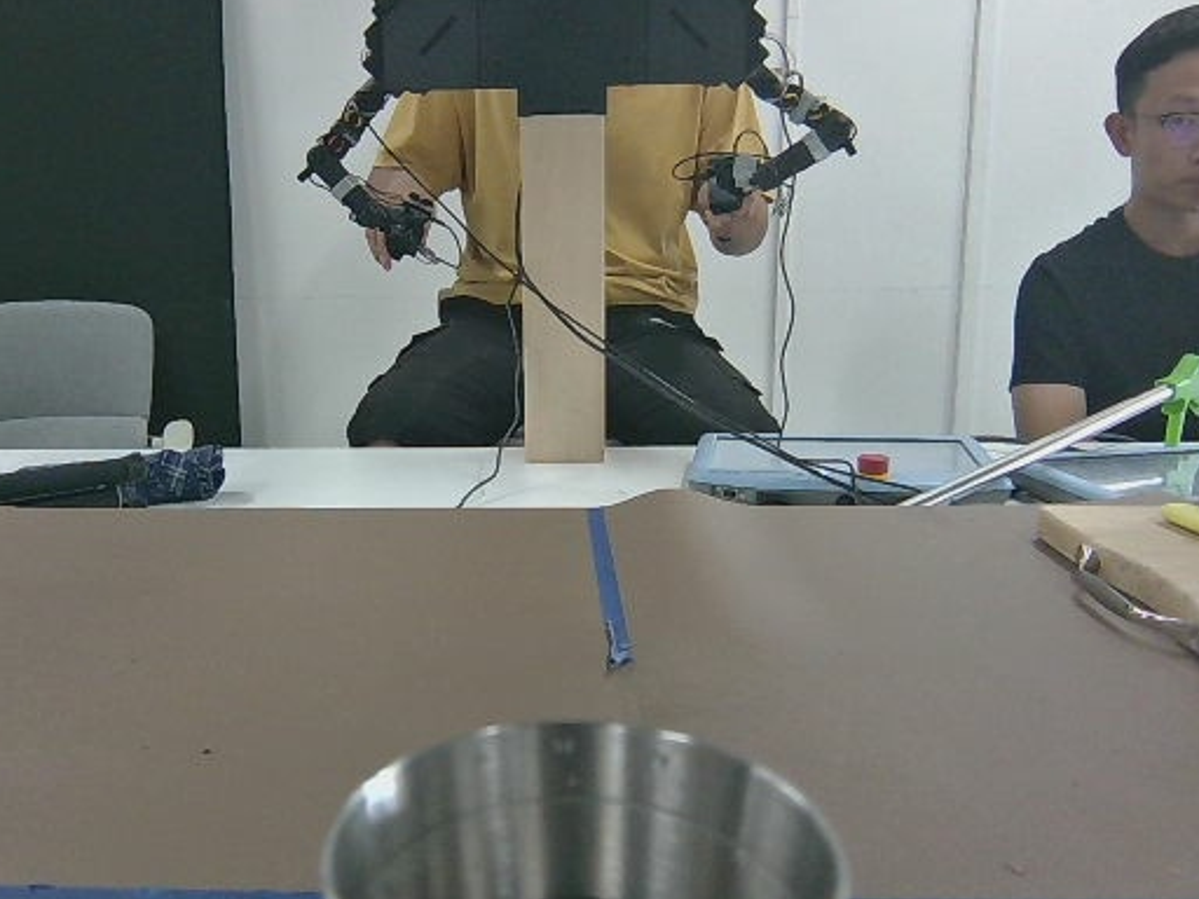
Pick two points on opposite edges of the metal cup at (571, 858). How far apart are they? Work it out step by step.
Real size ≈ 4.8 cm
Opposite edges: (324, 858), (841, 858)
Apparent size = 841 - 324 = 517 px
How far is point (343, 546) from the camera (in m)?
0.60
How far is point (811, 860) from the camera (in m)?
0.10
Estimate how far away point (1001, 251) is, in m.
2.47
